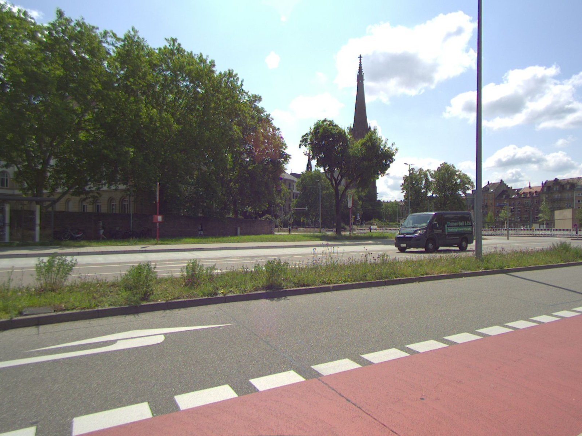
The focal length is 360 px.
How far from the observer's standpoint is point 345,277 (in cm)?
812

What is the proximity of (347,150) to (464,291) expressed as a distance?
89.9ft

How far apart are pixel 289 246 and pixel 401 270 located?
41.2 feet

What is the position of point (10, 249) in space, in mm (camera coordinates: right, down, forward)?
(-12828, 1363, 15958)

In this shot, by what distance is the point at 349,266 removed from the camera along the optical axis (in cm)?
865

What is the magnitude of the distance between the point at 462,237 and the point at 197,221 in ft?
95.0

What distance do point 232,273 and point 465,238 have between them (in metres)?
17.5

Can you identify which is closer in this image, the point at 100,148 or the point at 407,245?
the point at 407,245

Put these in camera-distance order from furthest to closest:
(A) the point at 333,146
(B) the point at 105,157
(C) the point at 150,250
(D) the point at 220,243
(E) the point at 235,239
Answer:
1. (A) the point at 333,146
2. (B) the point at 105,157
3. (E) the point at 235,239
4. (D) the point at 220,243
5. (C) the point at 150,250

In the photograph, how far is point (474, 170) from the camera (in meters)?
12.3

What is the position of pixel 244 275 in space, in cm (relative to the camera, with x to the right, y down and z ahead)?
(-99, 117, 755)

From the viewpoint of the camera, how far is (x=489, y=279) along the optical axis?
30.0 ft

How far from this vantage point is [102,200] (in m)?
50.1

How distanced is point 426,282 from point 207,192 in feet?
105

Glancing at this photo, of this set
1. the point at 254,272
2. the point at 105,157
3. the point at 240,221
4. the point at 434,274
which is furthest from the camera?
the point at 240,221

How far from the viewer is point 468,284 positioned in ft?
27.6

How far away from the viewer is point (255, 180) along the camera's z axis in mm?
42421

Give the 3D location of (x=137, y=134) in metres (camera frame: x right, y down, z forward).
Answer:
(-13.33, -6.96, 30.66)

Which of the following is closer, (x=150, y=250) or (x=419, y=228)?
(x=150, y=250)

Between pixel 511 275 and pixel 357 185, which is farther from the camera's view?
pixel 357 185

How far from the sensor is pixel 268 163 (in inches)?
2113

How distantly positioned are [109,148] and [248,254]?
15571 mm

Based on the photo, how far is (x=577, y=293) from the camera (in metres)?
7.76
